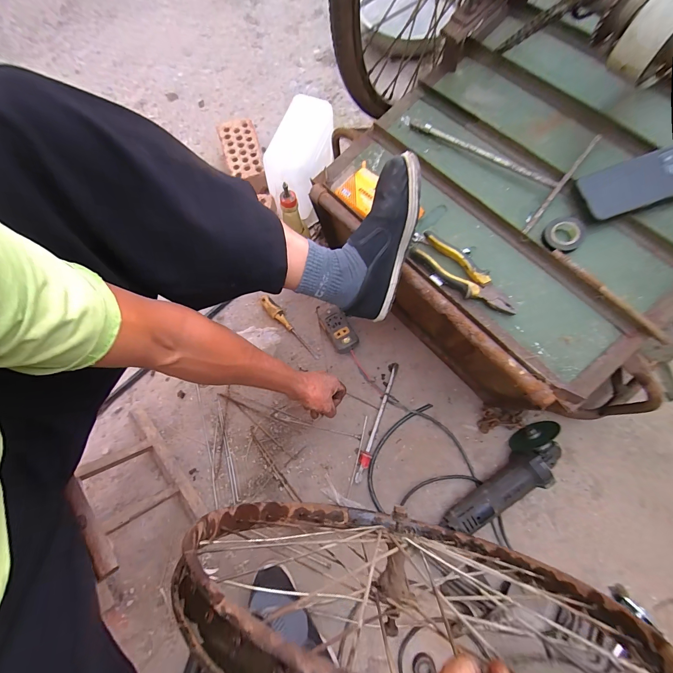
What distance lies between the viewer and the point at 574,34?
0.552 m

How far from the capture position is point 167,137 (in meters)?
0.354

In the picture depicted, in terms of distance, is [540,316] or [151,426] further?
[151,426]

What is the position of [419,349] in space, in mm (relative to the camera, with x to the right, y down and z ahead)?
(203, 33, 777)

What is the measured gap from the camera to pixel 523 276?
52.7 cm

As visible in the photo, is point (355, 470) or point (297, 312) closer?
point (355, 470)

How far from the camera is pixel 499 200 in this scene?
57.3 cm

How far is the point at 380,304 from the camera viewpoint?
1.718 feet

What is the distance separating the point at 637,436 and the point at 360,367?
643 millimetres

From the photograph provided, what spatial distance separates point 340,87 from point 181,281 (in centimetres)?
120.4

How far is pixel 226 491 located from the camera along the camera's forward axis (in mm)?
684

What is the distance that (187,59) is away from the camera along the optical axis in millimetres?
1162

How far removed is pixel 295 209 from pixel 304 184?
0.260 m

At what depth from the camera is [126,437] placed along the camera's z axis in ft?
2.403

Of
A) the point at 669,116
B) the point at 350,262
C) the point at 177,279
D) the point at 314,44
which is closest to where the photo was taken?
the point at 177,279

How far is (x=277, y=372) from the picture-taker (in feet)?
1.594

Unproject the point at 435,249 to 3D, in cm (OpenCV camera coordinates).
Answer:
(17.3, -15.3, 55.3)

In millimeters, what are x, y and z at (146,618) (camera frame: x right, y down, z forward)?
(-370, 548, 612)

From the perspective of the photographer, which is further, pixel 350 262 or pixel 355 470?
pixel 355 470

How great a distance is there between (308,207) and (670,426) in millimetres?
1027

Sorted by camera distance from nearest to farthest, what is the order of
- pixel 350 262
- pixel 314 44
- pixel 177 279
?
pixel 177 279 < pixel 350 262 < pixel 314 44

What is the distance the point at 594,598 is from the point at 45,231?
735mm

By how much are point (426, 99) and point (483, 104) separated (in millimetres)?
110
